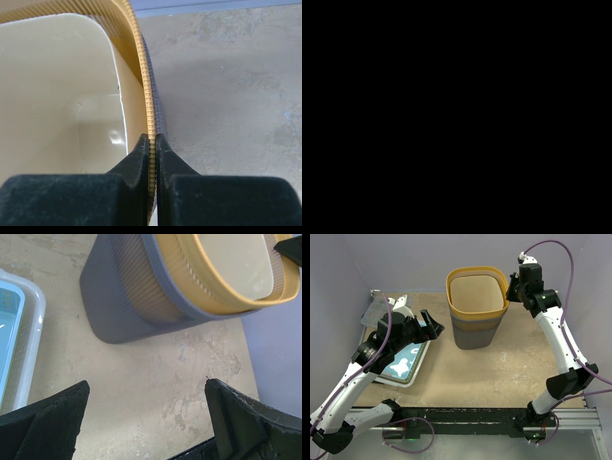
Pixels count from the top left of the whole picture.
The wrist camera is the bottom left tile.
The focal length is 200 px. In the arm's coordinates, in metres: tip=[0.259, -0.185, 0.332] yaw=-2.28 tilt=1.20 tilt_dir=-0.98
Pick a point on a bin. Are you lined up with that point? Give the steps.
Bin: pixel (123, 295)
Spot straight below the gripper: (67, 398)
Error right in the image ≈ 0.028 m
Error up in the image ≈ 0.147 m
Image right, in the arm's axes = (cos(yaw), sin(yaw)) = (cos(-2.28), sin(-2.28)) = (-0.651, -0.759)
Image up, in the arm's axes = (-sin(yaw), cos(yaw)) = (0.759, -0.651)
Move = error right × image right + error up × image up = 0.028 × (-0.651, -0.759) + 0.147 × (0.759, -0.651) = (0.093, -0.117) m
Target = tip + move = (0.259, -0.185) + (0.093, -0.117) = (0.352, -0.302) m
Distance to move = √(0.093² + (-0.117)²) = 0.149 m
Lined up (within 0.02 m)? 0.149 ≥ 0.02, so no
